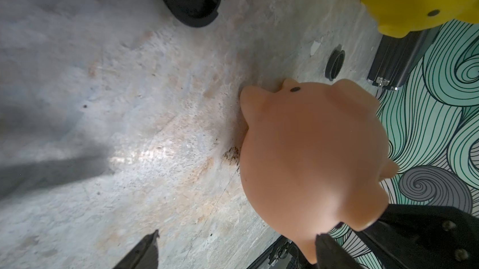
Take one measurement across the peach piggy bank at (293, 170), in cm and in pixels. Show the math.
True size ~ 10.5 cm
Endpoints: (242, 186), (387, 143)
Size in pixels = sqrt((387 - 242)**2 + (186 - 143)**2) = 151 px
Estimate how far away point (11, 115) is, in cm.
6.9
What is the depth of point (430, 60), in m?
0.574
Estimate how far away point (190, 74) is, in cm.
11.2
